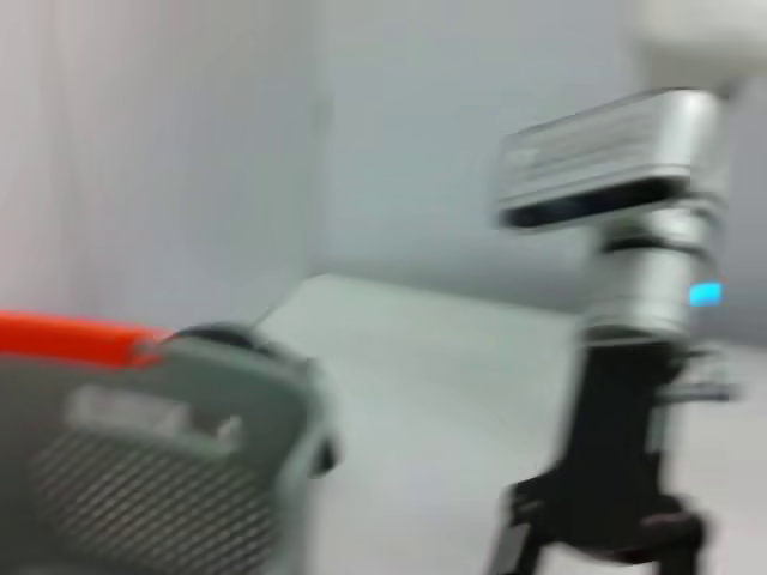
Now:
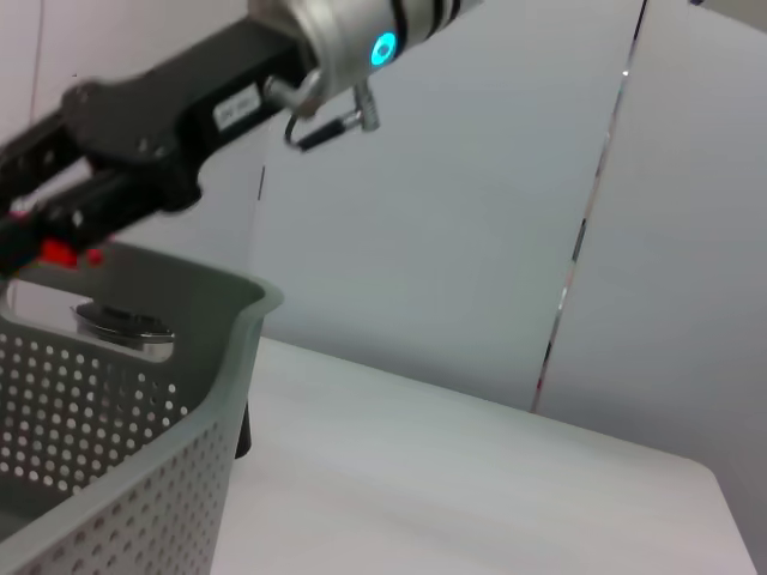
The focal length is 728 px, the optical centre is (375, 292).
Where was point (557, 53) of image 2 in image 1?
out of view
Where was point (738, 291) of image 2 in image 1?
out of view
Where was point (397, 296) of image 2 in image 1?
[480, 220]
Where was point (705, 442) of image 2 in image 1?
out of view
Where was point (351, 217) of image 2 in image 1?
[419, 145]
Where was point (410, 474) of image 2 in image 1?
[512, 445]
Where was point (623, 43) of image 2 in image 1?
out of view
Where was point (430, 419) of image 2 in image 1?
[529, 363]
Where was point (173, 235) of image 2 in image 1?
[239, 217]
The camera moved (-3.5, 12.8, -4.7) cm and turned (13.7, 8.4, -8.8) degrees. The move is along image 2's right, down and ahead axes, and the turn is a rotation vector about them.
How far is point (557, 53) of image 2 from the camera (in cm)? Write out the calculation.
In image 1: out of view, so can't triangulate
Depth ≈ 82.7 cm
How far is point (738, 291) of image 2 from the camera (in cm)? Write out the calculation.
In image 1: out of view, so can't triangulate
Depth ≈ 83.3 cm
